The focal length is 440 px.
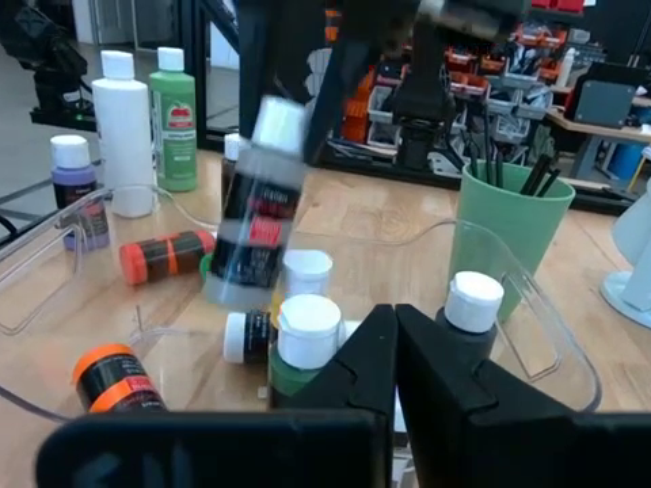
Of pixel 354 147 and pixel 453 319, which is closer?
pixel 453 319

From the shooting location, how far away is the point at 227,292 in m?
0.21

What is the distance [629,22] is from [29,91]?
5006 millimetres

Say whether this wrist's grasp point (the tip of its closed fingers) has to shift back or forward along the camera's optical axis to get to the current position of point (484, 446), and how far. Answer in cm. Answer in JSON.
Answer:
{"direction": "back", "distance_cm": 5.7}

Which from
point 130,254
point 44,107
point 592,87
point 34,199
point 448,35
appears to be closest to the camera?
point 448,35

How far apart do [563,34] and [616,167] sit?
1662 millimetres

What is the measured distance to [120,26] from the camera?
4.82 m

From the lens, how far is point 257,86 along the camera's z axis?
196 millimetres

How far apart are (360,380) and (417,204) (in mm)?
549

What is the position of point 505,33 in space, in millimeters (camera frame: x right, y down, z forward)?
(81, -95, 194)

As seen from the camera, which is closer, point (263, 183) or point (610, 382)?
point (263, 183)

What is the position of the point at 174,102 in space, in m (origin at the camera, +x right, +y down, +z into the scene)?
(-0.168, -0.158, 0.502)

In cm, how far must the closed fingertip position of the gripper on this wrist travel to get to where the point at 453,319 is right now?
11.9

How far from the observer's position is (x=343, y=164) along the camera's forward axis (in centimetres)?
68.5

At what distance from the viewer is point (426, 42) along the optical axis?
565 mm

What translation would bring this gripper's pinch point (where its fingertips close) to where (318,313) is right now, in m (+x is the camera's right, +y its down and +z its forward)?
(-0.020, 0.010, 0.080)

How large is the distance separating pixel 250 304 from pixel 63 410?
0.14 m

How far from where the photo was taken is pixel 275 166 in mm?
196

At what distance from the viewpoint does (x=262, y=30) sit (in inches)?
7.49

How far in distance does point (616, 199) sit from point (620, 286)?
1.009 ft

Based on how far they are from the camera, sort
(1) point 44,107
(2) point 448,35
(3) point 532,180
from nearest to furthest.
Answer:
(2) point 448,35, (3) point 532,180, (1) point 44,107

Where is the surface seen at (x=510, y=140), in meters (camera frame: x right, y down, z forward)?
(0.833, -0.466, 1.937)

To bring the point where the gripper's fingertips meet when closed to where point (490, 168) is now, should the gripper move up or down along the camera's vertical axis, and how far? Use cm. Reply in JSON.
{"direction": "up", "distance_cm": 8.2}

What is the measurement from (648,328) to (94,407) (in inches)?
17.04

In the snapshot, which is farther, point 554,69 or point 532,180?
point 554,69

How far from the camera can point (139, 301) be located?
0.35 metres

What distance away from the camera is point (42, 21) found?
0.66 metres
